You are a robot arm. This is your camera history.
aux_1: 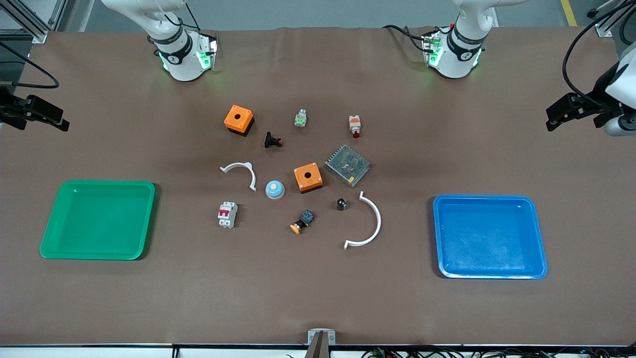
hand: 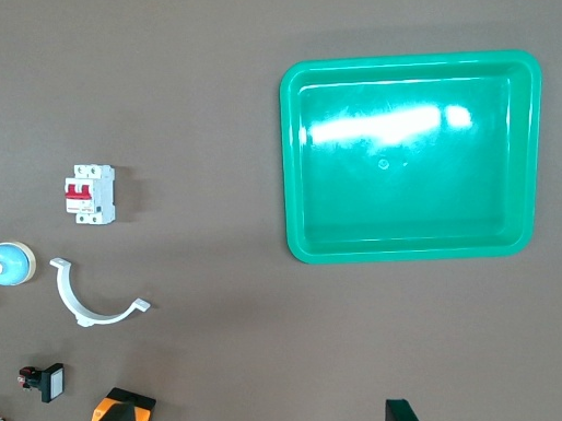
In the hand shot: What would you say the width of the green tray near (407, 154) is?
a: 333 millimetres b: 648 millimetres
a

